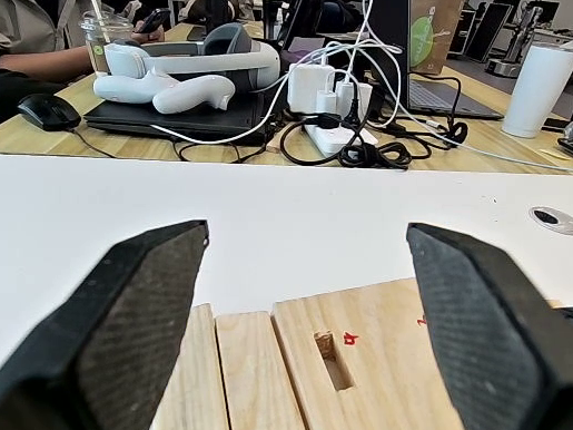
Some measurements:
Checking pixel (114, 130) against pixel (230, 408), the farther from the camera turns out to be pixel (114, 130).
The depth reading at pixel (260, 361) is 0.20 m.
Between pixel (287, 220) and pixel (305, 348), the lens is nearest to pixel (305, 348).
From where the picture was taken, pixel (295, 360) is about 0.20 m away.
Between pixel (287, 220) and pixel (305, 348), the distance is 0.17 m.
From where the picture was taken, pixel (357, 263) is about 0.31 m away.
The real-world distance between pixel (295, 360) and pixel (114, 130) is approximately 0.47 m.
